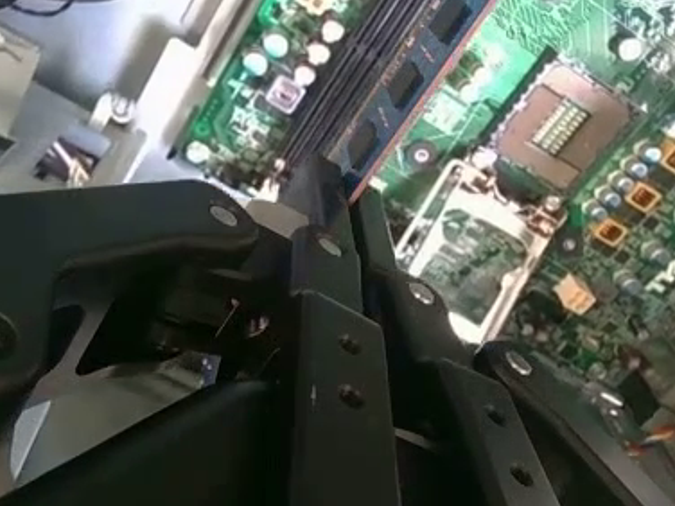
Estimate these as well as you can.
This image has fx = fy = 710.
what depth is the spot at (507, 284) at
I'd say 28.8 cm.
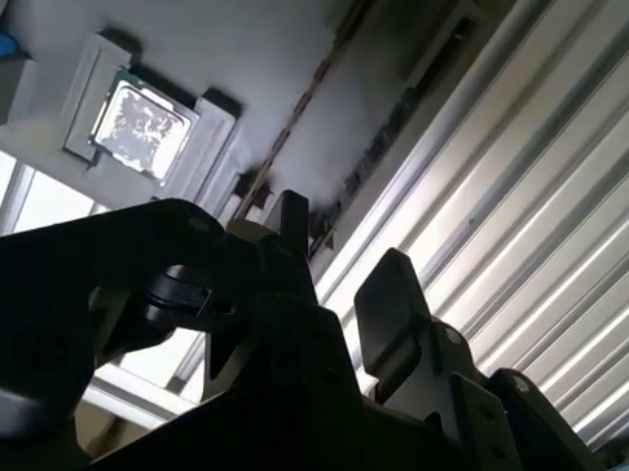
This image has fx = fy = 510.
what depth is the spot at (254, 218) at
I'd say 23.5 cm.
